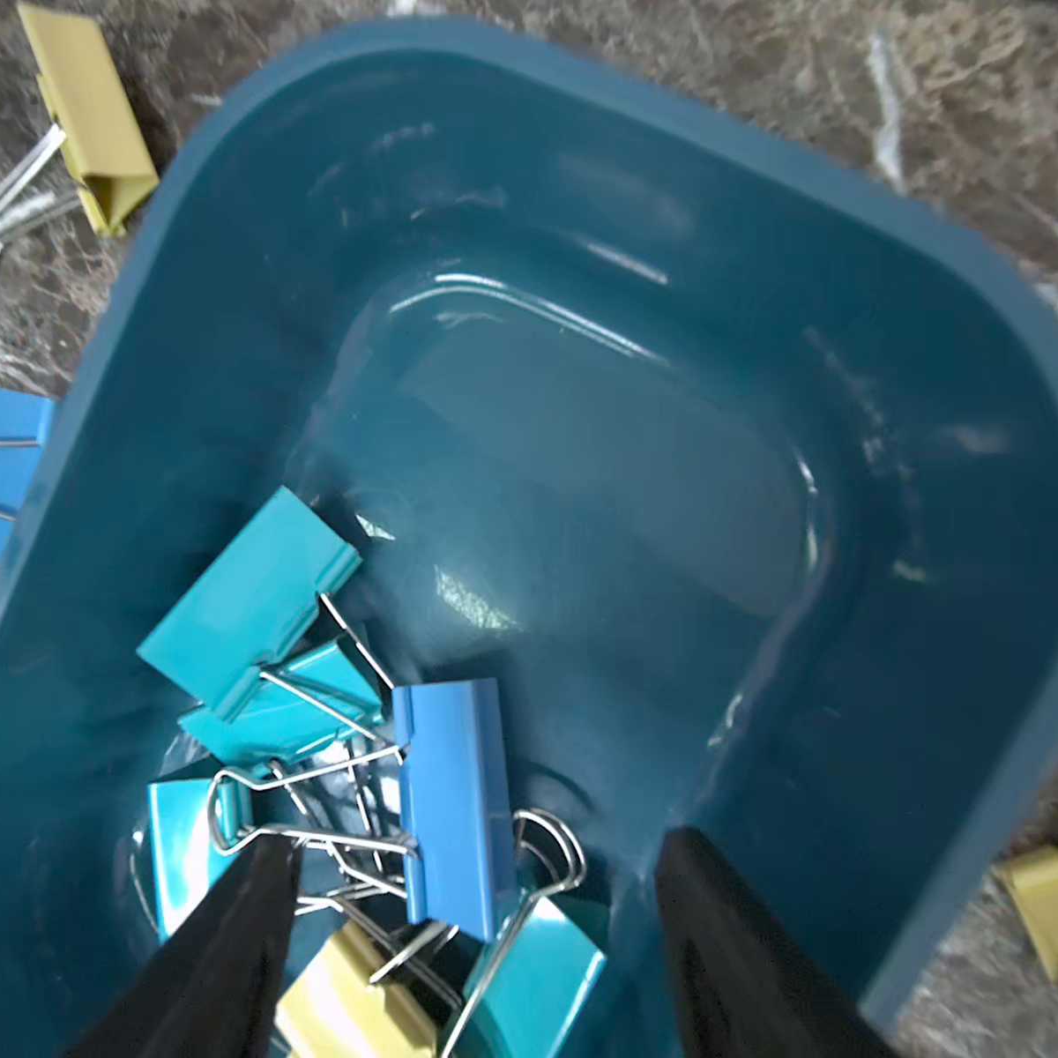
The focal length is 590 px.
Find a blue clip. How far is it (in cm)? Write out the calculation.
Position in the image: (236, 622)
Edges: (208, 568), (294, 643)
Size in pixels = √((294 - 208)² + (643 - 568)²) = 114 px
True size ≈ 2.7 cm
Distance = focal length · true size / size in pixels = 590 · 2.7 / 114 = 14.0 cm
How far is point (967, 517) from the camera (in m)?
0.10
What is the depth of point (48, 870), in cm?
15.7
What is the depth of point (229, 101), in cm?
10.4
